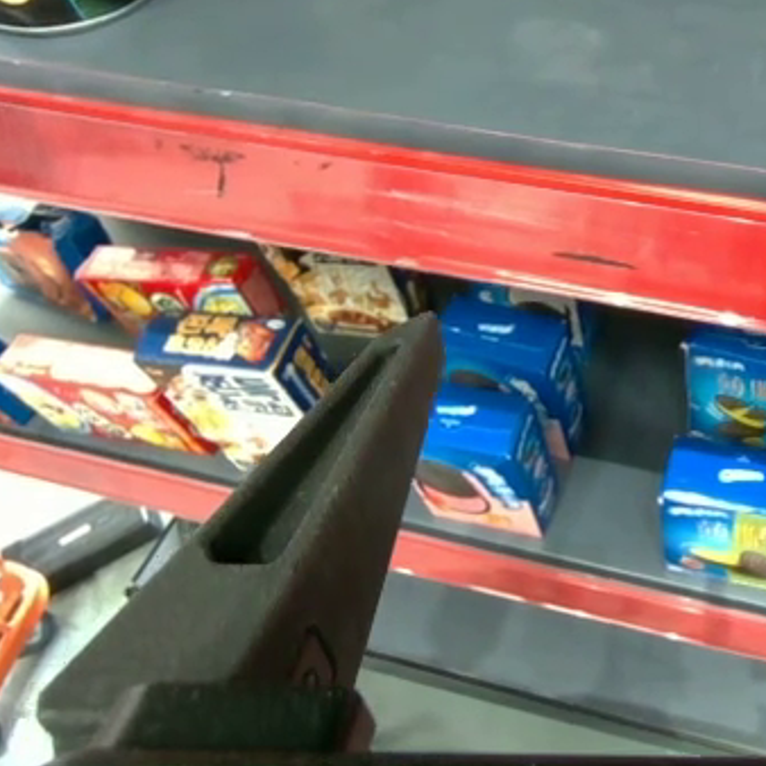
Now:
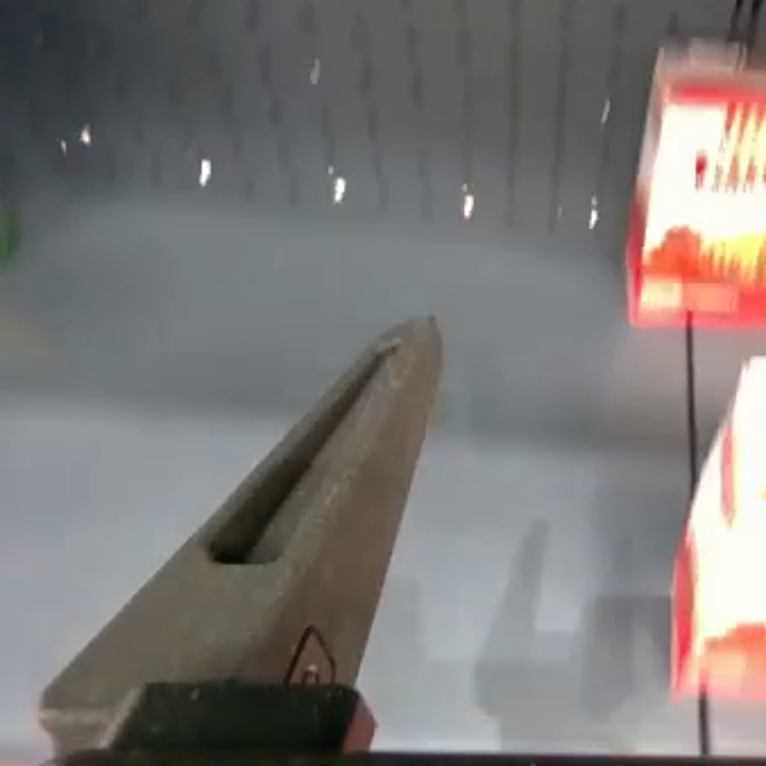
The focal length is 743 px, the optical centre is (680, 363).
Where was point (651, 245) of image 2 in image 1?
out of view
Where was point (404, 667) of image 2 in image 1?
[678, 93]
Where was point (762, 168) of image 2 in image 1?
out of view
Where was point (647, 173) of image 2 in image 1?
out of view
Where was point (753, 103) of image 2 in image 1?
out of view
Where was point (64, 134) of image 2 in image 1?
out of view
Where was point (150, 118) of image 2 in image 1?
out of view
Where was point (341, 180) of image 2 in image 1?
out of view
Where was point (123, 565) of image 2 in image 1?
[398, 2]
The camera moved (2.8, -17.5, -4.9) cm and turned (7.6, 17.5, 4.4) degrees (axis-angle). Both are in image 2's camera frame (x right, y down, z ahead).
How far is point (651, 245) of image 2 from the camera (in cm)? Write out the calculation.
Match in image 1: out of view, so can't triangulate
Depth by eye ≈ 41.6 cm
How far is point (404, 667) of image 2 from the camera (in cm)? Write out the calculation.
Match in image 1: (678, 93)
Lens distortion: small
Without the rotation = (678, 93) rotated by (-7.6, -17.5, -4.4) degrees = (430, 199)
Shift in y = 199 − 667 = -468 px
Pixels from centre = 199 − 363 = -164 px
Depth = (focal length × move down − pixels from centre × move ahead) ÷ shift = (743 × (-17.5) − (-164) × (-4.9)) ÷ (-468) = (-13002.5 − 803.6) ÷ (-468) = -13806.1 ÷ (-468) = 29.5 cm
